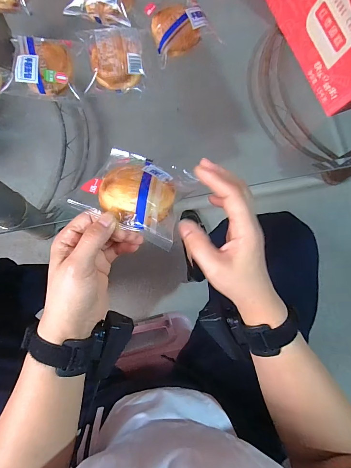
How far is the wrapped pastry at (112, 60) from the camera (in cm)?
42.8
